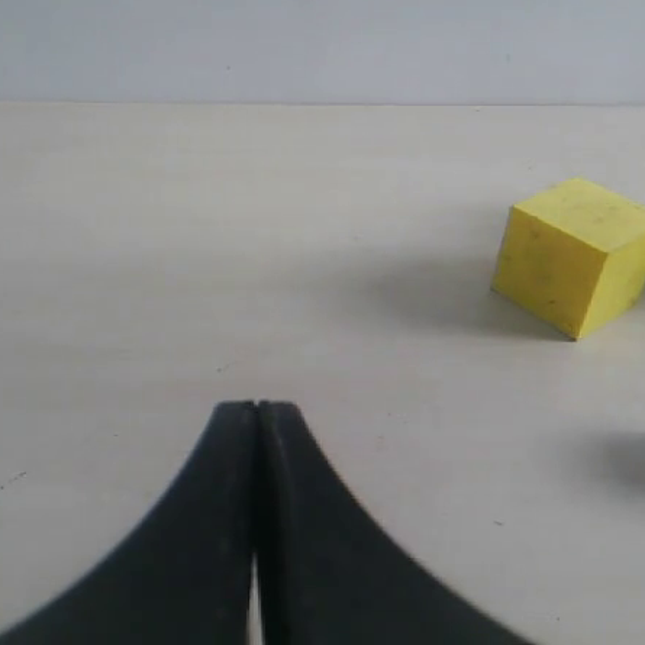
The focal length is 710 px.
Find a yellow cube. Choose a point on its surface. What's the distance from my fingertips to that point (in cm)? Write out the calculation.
Where the fingertips would meet: at (265, 454), depth ≈ 12.0 cm
Yellow cube: at (581, 245), depth ≈ 37.3 cm
Forward = object depth - fingertip depth = 37.3 - 12.0 = 25.3 cm
Right of the fingertips ≈ 16.8 cm
Down from the fingertips ≈ -4.2 cm
Distance = √(forward² + right² + down²) = √(25.3² + 16.8² + (-4.2)²) = 30.7 cm
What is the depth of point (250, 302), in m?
0.425
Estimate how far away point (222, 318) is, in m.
0.412
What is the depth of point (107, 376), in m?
0.374
